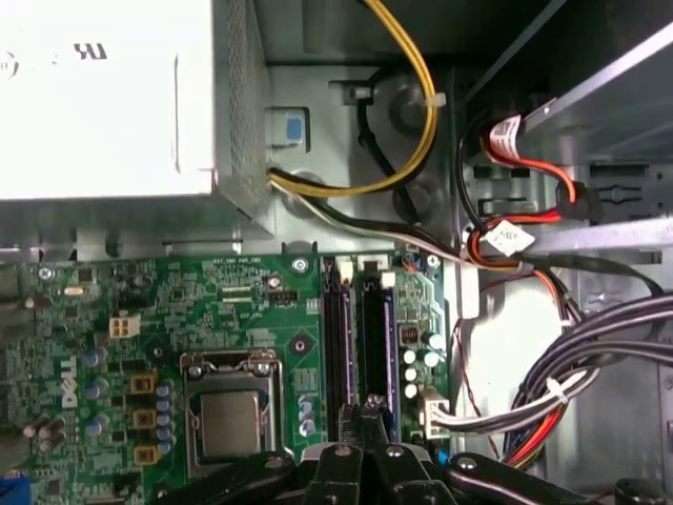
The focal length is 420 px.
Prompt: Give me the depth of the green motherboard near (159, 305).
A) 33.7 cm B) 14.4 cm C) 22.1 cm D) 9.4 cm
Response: C

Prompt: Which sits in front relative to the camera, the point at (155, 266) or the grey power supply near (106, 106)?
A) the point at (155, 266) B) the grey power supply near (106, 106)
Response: B

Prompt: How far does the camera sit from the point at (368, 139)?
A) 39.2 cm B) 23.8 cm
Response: B

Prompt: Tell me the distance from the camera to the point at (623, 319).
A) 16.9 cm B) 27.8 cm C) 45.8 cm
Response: A

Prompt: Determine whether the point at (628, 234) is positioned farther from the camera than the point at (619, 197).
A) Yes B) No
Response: B

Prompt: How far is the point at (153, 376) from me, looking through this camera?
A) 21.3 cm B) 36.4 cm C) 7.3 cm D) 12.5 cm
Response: A

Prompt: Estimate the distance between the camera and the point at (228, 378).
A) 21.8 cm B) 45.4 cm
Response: A

